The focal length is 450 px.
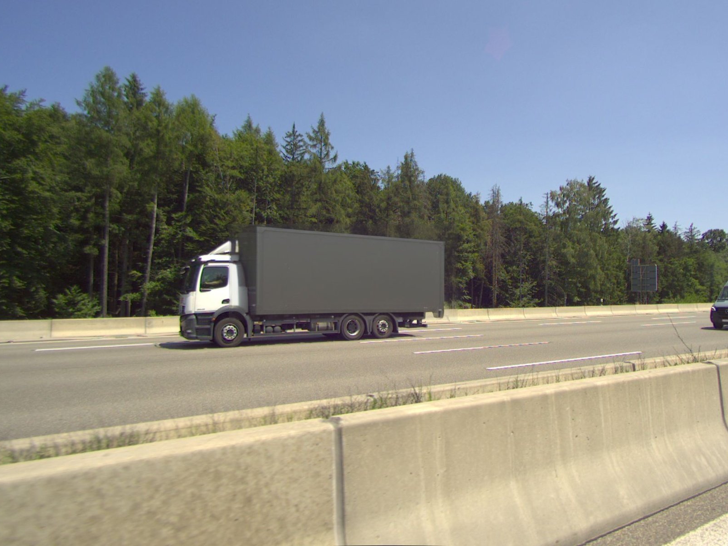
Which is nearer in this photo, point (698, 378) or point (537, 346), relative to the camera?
point (698, 378)

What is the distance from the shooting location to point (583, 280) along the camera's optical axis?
222 ft

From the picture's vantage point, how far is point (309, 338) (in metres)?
16.9

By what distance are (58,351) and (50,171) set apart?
124 feet

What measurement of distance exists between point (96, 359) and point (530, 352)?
11489 millimetres

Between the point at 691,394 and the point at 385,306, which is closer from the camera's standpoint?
the point at 691,394

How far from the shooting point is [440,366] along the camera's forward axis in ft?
32.1

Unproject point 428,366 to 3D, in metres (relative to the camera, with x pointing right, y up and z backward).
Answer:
(1.46, -2.02, -10.03)

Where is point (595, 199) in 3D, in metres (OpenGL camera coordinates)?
(40.46, 12.39, -75.71)

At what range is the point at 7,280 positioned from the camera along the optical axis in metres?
44.7

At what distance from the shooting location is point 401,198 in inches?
2227

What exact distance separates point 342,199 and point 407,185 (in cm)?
859

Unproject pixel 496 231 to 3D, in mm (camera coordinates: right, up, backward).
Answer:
(20379, 6115, -67700)

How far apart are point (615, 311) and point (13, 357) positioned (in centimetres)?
3861

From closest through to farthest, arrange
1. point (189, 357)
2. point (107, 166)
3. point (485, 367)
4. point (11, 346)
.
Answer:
point (485, 367) < point (189, 357) < point (11, 346) < point (107, 166)

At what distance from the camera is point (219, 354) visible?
12.7m

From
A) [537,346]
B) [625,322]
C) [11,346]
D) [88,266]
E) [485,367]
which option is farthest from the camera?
[88,266]

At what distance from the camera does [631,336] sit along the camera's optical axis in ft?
51.5

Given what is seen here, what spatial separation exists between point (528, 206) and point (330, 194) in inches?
1543

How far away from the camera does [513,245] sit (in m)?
64.2

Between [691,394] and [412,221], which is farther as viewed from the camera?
[412,221]

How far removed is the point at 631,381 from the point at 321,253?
1436cm

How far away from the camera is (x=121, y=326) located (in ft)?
69.2
